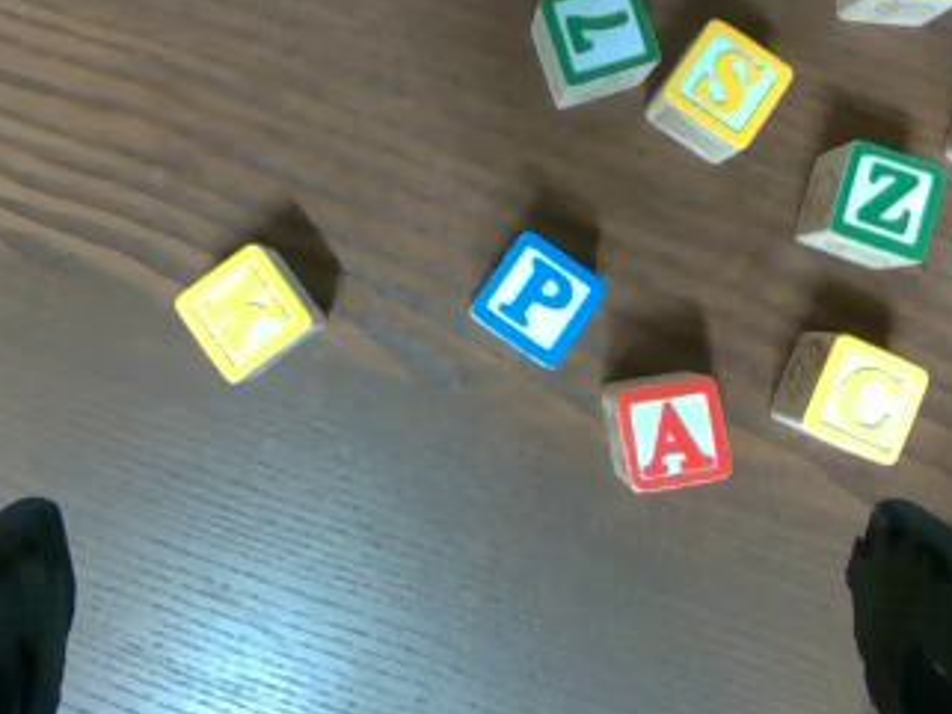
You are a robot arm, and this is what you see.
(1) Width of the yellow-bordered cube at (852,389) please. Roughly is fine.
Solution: 39 millimeters
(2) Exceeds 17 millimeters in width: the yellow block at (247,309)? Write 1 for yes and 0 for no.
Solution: 1
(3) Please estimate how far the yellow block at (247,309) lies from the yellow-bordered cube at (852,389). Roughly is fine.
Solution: 176 millimeters
